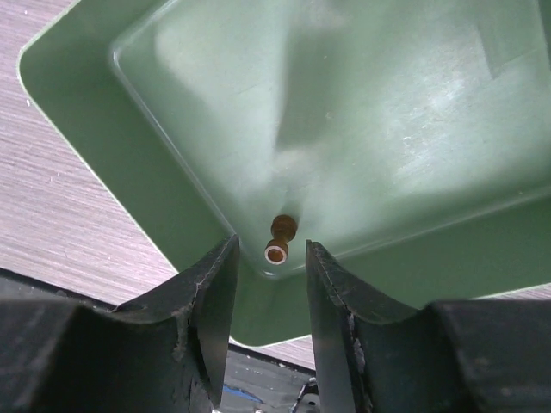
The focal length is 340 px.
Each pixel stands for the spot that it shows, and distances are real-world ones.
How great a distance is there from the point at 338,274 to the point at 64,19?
13.2 centimetres

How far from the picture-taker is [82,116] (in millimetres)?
156

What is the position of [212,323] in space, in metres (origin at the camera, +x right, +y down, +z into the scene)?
(-0.018, 0.032, 0.092)

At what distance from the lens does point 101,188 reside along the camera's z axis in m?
0.235

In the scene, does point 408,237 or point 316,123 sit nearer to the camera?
point 316,123

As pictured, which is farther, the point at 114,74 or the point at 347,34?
the point at 114,74

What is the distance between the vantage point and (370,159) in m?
0.186

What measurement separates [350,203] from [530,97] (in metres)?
0.100

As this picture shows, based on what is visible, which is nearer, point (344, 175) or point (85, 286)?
point (344, 175)

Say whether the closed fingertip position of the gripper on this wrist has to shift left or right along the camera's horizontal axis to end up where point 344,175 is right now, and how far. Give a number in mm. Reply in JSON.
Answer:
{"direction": "right", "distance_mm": 42}

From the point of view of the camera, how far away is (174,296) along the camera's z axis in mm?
82

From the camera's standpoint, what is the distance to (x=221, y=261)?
4.38 inches

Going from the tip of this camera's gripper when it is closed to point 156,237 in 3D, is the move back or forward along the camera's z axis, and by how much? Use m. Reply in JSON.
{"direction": "forward", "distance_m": 0.021}

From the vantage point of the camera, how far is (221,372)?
110mm

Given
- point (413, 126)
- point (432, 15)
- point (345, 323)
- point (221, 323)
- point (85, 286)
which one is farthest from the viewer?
point (85, 286)

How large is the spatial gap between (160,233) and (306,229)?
0.090 meters

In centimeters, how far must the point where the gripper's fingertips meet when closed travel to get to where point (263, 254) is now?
8.6

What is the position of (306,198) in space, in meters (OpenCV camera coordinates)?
(0.018, -0.005, 0.206)

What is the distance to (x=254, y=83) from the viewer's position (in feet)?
0.582

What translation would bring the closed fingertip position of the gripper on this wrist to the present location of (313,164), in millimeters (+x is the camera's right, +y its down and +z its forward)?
(24, -42, 45)

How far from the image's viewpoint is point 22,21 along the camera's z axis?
18.4 cm

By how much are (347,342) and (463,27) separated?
150 mm

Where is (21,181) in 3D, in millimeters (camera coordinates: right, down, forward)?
(-189, -18, 247)

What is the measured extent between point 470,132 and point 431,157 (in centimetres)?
2.1

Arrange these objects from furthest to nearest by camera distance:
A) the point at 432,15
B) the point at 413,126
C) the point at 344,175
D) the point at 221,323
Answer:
the point at 344,175 > the point at 413,126 > the point at 432,15 > the point at 221,323

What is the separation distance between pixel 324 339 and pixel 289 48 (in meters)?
0.136

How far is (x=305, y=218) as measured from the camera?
8.39 inches
